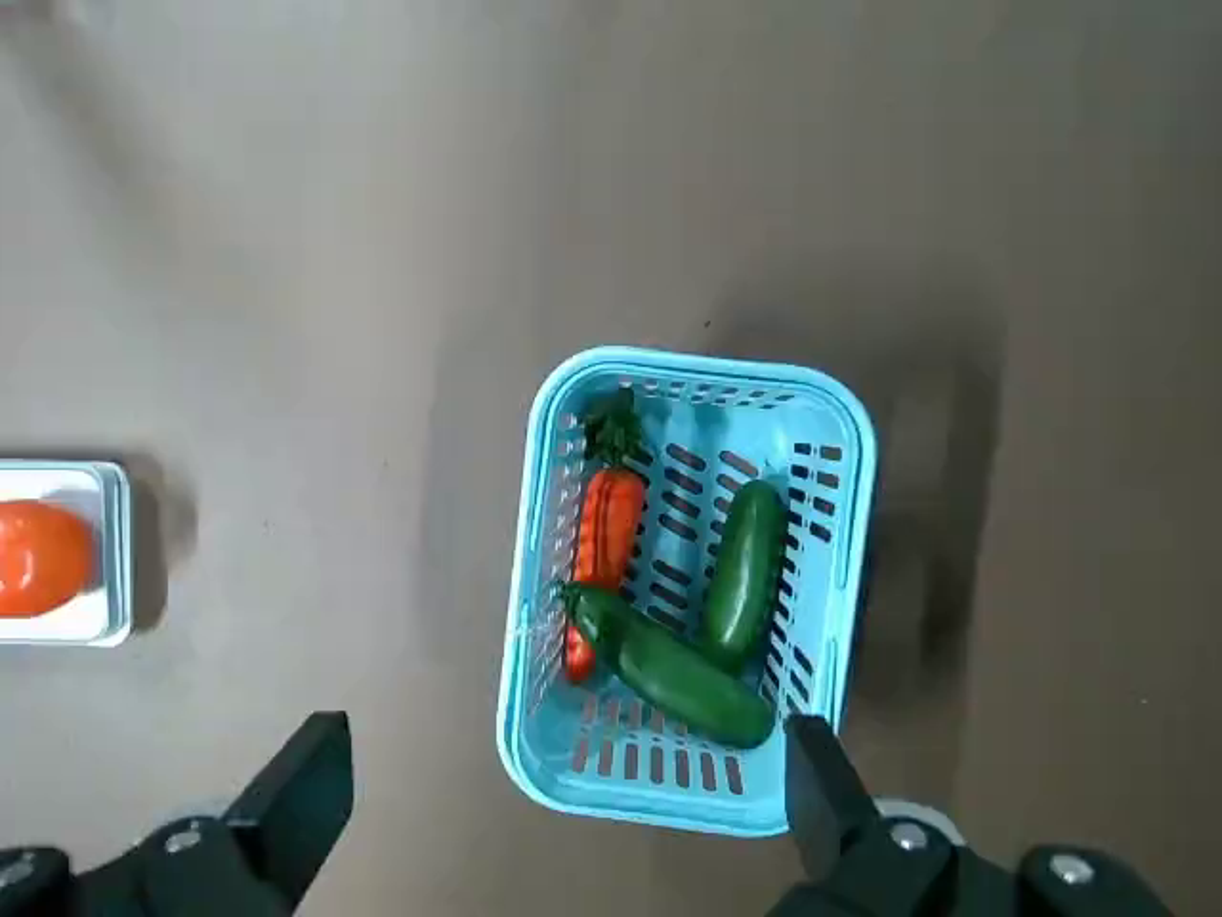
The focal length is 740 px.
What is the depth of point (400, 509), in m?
0.59
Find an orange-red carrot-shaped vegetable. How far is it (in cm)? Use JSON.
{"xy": [608, 528], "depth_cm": 54.0}
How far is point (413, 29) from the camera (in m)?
0.57
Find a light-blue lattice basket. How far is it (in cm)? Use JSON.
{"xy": [543, 633], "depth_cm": 48.7}
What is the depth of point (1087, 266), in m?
0.55
